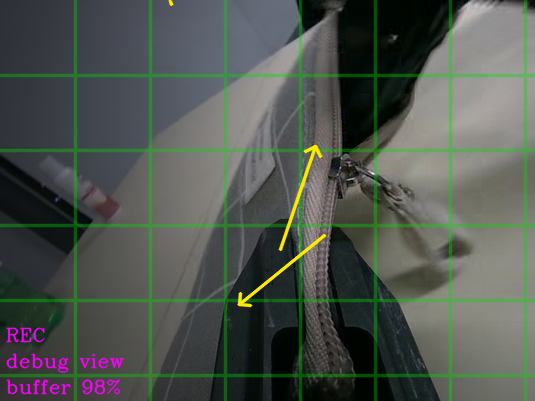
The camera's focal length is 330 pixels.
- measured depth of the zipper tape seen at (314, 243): 7.1 centimetres
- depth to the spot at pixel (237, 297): 6.6 centimetres
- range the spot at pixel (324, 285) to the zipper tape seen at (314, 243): 0.9 centimetres
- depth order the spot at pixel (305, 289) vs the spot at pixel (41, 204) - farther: the spot at pixel (41, 204)
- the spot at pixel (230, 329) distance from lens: 6.2 centimetres
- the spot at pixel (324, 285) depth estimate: 6.6 centimetres
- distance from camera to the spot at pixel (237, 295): 6.6 centimetres
